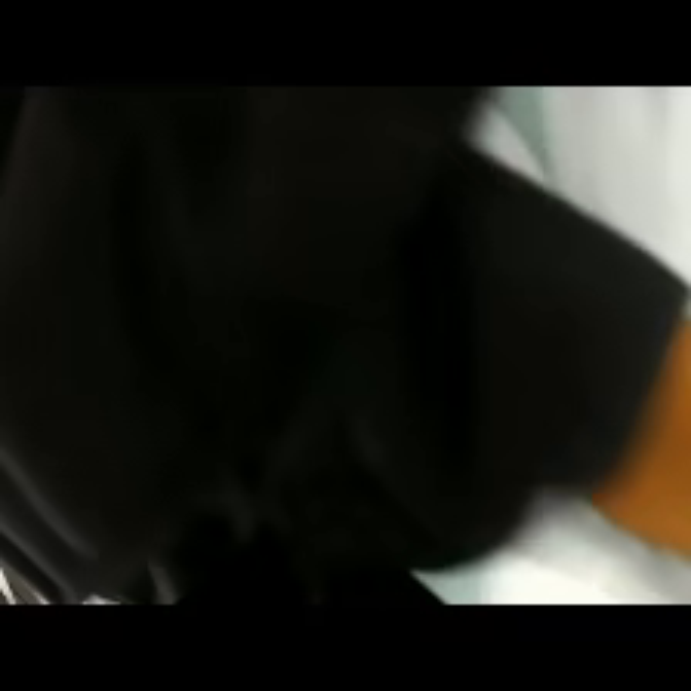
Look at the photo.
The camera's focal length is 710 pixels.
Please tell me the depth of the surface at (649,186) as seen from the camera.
The camera is 98 mm from the surface at (649,186).

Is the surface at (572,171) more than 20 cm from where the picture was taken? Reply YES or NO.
NO

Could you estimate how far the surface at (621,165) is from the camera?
100 mm or so.

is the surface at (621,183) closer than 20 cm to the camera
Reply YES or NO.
YES

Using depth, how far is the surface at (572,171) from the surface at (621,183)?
~7 mm

